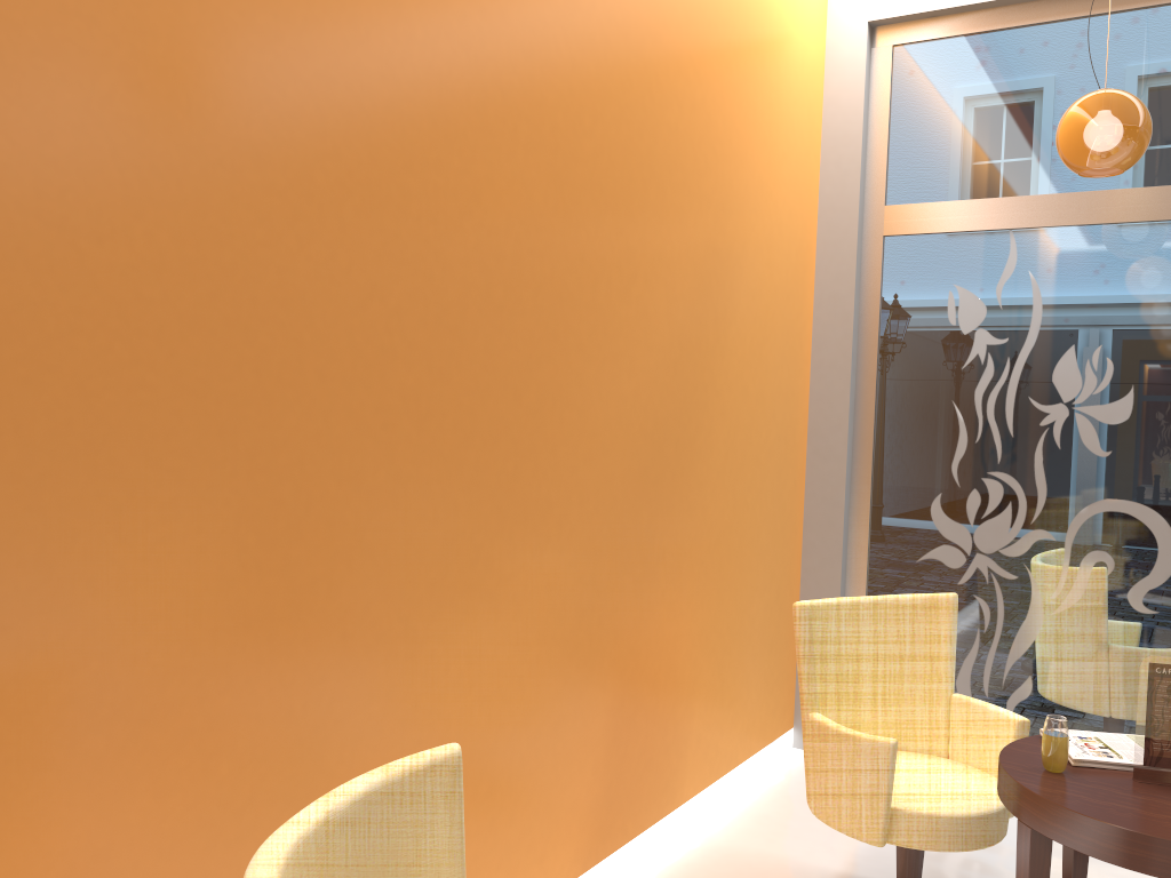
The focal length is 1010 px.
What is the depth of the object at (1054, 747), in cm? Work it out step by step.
Edges: (1054, 714), (1054, 773)
True size ≈ 15.9 cm
Apparent size = 773 - 714 = 59 px
Depth = focal length × true size / apparent size = 1010 × 15.9 / 59 = 272.2 cm
